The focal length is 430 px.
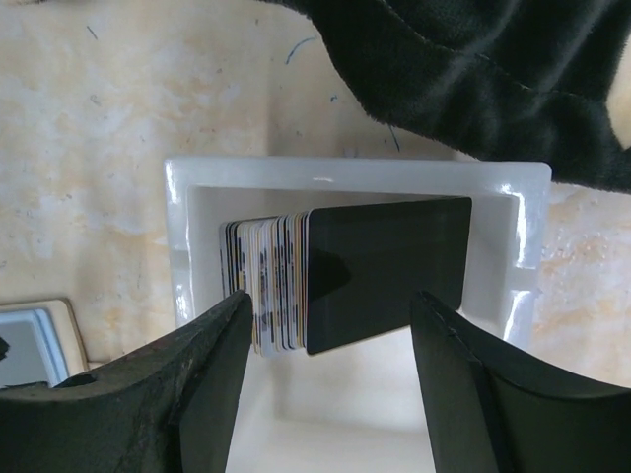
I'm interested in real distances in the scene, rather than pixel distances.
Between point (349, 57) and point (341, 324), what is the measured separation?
10.5 cm

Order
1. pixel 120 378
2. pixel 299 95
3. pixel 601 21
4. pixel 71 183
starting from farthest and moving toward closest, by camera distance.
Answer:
pixel 71 183
pixel 299 95
pixel 601 21
pixel 120 378

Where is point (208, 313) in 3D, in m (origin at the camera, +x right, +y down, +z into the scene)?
(-0.029, 0.021, 0.119)

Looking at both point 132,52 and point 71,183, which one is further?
point 71,183

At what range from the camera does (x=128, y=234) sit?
9.37 inches

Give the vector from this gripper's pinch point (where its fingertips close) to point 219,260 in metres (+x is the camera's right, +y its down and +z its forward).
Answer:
(-0.041, -0.013, 0.007)

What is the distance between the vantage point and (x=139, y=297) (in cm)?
24.6

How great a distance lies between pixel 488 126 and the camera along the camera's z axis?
6.86 inches

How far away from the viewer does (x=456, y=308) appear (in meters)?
0.186

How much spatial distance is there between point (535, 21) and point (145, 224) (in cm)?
20.3

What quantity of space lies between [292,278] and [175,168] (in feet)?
0.177

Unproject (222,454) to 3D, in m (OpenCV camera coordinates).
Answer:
(-0.024, 0.057, 0.112)

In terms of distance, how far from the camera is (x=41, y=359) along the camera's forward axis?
262 mm

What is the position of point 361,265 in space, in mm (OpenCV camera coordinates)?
(17, 11, 159)

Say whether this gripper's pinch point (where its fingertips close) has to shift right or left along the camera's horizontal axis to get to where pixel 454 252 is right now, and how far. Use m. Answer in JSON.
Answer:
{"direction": "right", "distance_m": 0.053}

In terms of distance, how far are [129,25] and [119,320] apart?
0.519ft

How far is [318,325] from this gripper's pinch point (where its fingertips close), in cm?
1.5

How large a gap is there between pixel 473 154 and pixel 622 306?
109 mm

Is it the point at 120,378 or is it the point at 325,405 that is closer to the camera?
the point at 120,378

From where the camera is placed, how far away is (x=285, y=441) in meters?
0.252

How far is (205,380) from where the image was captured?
97mm

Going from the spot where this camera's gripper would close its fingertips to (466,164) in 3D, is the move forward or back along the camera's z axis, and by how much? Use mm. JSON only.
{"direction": "back", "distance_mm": 26}

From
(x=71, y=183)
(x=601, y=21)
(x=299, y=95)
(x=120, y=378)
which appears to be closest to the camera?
(x=120, y=378)

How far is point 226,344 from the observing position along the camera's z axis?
0.377ft

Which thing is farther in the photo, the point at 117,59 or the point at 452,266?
the point at 117,59

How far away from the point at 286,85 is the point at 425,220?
9.3 cm

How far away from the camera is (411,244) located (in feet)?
0.552
